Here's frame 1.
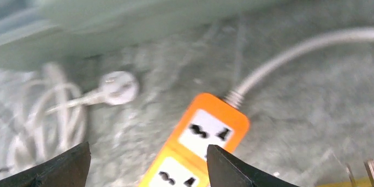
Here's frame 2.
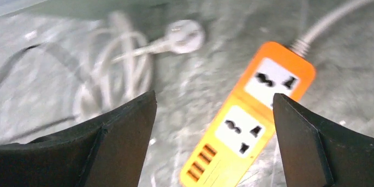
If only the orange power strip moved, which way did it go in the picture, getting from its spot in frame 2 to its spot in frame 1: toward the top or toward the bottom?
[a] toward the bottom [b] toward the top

a

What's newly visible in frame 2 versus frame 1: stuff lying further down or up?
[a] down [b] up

a

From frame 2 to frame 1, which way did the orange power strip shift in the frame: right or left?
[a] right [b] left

b

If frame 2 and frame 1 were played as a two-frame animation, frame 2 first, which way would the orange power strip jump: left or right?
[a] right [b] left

b

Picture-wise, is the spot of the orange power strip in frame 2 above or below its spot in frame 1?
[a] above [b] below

a

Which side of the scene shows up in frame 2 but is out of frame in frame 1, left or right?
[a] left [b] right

a

